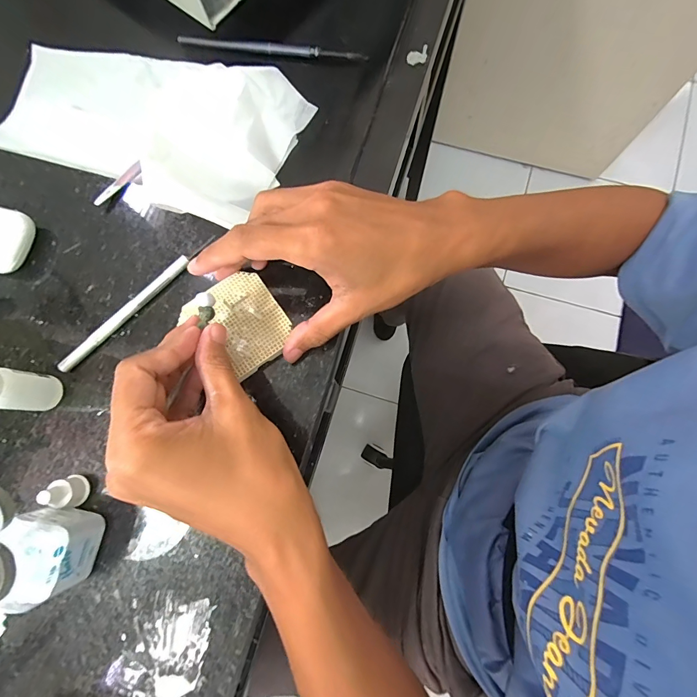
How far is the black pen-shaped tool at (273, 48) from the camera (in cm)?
33.3
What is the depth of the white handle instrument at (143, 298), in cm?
27.4
